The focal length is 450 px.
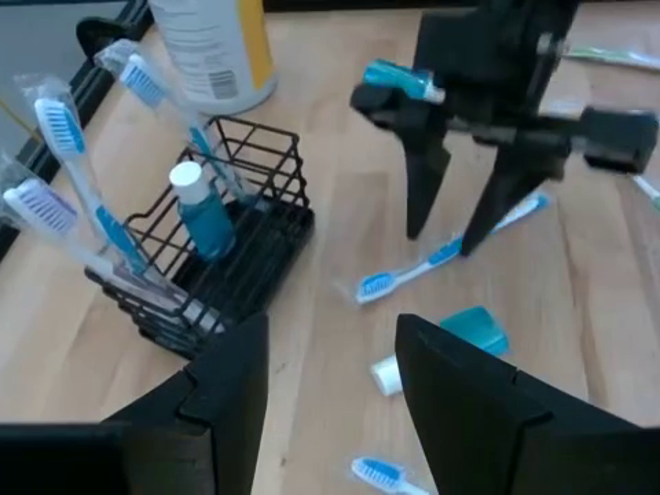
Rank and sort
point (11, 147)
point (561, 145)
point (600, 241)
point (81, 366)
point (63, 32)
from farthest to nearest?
point (63, 32) → point (11, 147) → point (600, 241) → point (81, 366) → point (561, 145)

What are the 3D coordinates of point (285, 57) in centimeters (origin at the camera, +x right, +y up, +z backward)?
(-5.4, 22.8, -53.0)

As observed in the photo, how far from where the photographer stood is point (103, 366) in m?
0.324

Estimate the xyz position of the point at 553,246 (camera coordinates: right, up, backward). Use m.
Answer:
(0.172, 0.000, -0.361)

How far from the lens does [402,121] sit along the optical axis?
296 mm

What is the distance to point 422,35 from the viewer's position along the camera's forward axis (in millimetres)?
247

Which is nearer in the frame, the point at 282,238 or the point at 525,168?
the point at 525,168

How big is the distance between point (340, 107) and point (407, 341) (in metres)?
0.408

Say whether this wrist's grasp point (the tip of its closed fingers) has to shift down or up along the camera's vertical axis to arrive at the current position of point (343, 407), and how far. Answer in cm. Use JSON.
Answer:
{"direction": "down", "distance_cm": 8.8}

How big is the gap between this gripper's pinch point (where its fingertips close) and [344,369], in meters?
0.215

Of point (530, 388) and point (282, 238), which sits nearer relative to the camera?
point (530, 388)

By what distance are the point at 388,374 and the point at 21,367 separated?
0.282 metres

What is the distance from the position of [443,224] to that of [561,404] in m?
0.321

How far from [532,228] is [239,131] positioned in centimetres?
29.2

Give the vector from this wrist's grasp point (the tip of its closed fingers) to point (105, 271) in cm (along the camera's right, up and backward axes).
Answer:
(-11.6, 0.8, -11.0)

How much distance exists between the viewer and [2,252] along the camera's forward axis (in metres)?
0.386

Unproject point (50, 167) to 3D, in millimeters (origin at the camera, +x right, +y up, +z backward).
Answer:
(-293, 85, -440)

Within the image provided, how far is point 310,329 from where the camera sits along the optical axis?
0.333 m

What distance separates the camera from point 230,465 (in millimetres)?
67

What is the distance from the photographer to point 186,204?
0.302 metres

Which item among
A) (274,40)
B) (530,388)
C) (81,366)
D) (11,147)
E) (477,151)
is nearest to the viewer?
(530,388)

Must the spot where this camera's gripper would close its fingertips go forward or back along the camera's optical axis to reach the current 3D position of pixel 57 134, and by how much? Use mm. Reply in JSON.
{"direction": "forward", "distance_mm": 104}

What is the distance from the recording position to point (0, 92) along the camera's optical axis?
1993 millimetres

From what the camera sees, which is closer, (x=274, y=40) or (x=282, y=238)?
(x=282, y=238)

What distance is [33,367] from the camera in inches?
12.81

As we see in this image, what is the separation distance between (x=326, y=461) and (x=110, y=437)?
0.276 metres

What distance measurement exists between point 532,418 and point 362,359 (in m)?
0.262
